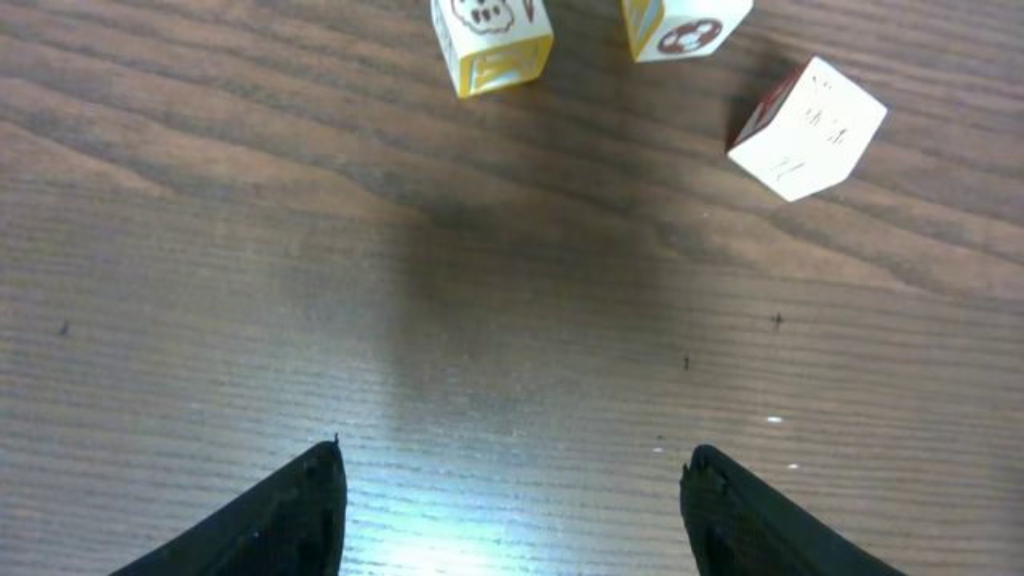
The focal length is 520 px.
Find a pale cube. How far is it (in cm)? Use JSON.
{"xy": [677, 29], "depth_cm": 17.0}
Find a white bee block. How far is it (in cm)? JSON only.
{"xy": [816, 120], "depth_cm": 16.3}
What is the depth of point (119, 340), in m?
0.162
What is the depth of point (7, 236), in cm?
16.0
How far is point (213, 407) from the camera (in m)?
0.163
